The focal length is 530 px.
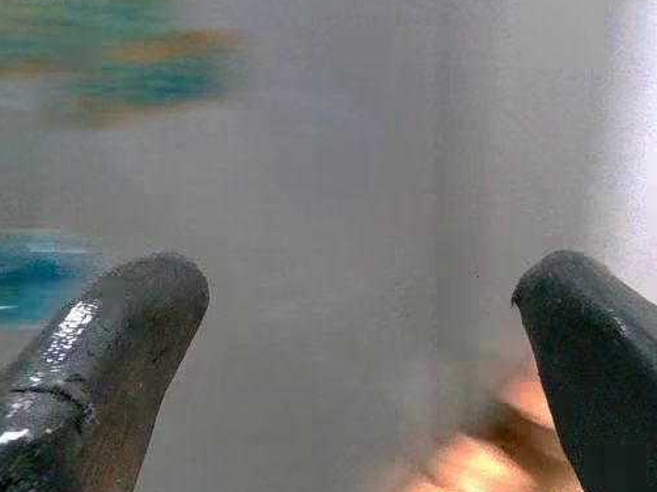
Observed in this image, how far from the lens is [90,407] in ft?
0.20

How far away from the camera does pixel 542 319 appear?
0.09 meters

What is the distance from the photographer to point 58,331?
6.6 centimetres

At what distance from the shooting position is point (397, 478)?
833 mm

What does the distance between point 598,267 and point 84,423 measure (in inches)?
3.19

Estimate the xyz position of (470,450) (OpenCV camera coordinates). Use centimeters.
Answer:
(23.0, 33.4, 86.0)

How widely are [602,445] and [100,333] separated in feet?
0.24

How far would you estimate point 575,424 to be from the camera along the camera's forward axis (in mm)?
85

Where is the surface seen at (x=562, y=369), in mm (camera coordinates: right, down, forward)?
(39, 21, 88)

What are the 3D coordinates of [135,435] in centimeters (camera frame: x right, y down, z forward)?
(-2.8, 2.8, 7.6)

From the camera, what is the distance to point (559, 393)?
0.293 feet

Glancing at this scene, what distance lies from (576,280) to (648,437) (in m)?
0.03

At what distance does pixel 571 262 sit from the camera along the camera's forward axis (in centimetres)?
9.2

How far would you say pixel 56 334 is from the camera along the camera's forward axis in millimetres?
66

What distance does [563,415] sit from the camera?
0.09 metres
